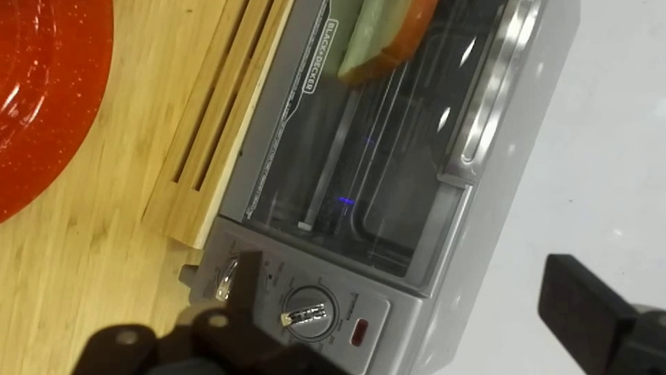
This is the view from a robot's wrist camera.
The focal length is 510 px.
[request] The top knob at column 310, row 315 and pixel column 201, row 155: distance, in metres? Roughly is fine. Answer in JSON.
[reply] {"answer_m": 0.16}
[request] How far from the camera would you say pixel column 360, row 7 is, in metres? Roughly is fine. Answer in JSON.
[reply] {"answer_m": 0.46}
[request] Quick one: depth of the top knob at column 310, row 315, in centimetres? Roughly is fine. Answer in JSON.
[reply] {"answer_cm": 37}
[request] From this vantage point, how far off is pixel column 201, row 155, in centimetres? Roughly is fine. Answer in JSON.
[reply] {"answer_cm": 42}
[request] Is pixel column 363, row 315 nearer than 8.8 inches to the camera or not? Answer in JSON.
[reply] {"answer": false}
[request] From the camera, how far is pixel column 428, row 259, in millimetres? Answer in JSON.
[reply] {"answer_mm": 369}
